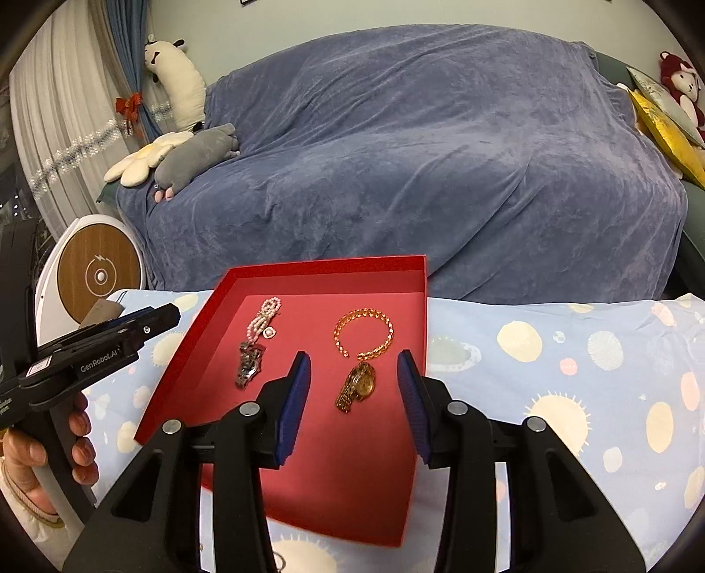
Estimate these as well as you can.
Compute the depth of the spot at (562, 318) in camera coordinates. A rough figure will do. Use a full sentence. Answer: The range from the camera to the spot at (562, 318) is 9 inches.
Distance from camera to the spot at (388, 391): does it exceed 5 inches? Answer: Yes.
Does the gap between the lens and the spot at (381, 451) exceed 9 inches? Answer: No.
